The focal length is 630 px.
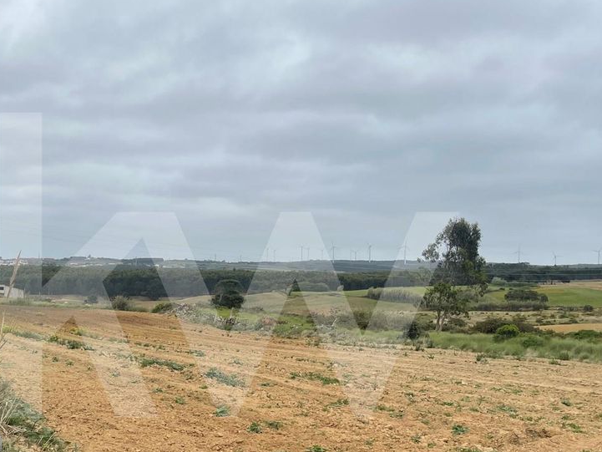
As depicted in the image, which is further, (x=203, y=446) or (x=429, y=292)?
(x=429, y=292)

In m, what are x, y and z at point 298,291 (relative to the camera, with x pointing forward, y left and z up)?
(19.48, 0.11, -2.03)

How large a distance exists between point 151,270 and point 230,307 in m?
8.24

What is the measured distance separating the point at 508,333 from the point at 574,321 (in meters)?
14.1

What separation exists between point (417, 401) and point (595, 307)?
143 feet

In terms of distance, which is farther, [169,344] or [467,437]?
[169,344]

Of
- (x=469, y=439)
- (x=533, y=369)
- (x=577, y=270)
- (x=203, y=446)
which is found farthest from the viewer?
(x=577, y=270)

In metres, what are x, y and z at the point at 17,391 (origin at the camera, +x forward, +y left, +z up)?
(7.38, 3.50, -2.05)

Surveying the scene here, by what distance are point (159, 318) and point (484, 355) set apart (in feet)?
40.0

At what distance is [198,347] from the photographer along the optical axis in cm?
1518

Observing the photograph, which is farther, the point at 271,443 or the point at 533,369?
the point at 533,369

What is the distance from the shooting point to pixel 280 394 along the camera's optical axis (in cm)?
918

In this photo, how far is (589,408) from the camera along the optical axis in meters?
9.70

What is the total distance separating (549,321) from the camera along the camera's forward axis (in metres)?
35.3

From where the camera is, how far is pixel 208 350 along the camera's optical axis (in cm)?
1449

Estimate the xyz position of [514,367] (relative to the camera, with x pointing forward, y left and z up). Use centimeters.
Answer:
(1498, -486, -328)

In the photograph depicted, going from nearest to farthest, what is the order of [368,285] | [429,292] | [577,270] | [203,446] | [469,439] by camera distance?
[203,446]
[469,439]
[368,285]
[429,292]
[577,270]

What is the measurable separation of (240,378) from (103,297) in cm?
967

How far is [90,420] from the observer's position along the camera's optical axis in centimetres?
642

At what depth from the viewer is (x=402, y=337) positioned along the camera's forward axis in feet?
73.0

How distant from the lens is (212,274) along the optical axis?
52.6ft

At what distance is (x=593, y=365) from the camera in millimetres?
16305

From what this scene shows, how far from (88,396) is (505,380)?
8.16 m
